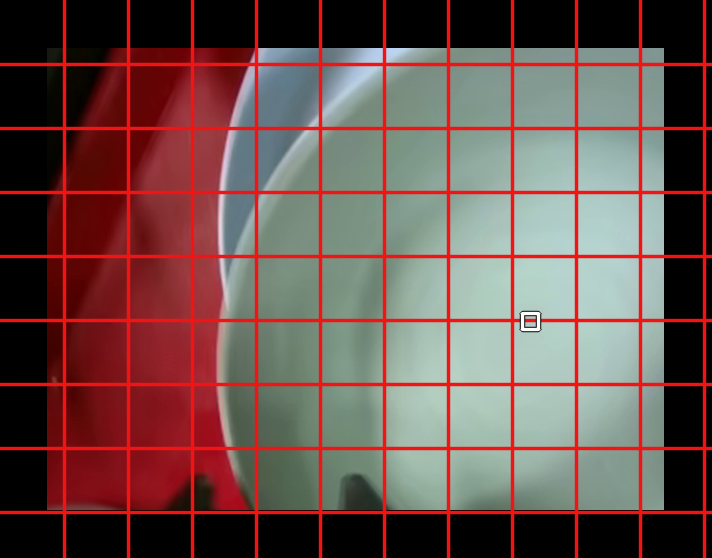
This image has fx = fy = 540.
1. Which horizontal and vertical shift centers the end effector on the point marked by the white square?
Right by 5.8 cm, up by 1.7 cm
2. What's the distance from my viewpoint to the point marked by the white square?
12.1 cm
